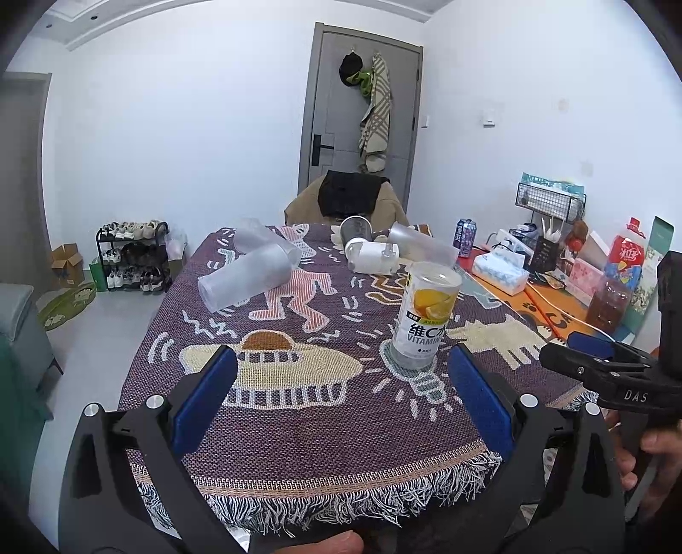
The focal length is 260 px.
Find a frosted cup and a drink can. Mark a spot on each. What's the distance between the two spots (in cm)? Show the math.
Frosted cup: pixel (261, 270), depth ~ 42.9 cm
Drink can: pixel (469, 226), depth ~ 72.3 cm
Gap in the image plane ~ 54.5 cm
Depth gap = 72.3 - 42.9 = 29.4 cm
Distance = sqrt(gap in the image plane**2 + depth gap**2) = sqrt(54.5**2 + 29.4**2) = 61.9 cm
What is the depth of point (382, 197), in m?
1.159
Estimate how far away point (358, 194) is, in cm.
120.2
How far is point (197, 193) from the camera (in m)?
1.691
